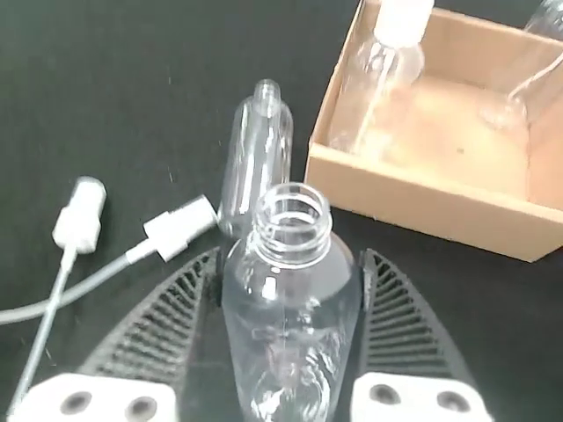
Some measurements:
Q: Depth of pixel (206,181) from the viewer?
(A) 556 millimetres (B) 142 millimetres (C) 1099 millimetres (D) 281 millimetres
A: (D)
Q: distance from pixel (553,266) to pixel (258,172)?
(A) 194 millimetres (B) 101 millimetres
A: (A)
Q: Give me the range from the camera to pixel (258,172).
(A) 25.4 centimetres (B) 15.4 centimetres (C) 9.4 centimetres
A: (A)
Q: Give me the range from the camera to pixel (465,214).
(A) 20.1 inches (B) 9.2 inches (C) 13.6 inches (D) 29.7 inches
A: (B)
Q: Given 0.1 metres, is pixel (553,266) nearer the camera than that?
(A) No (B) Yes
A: (A)
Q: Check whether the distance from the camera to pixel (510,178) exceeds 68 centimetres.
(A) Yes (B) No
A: (B)
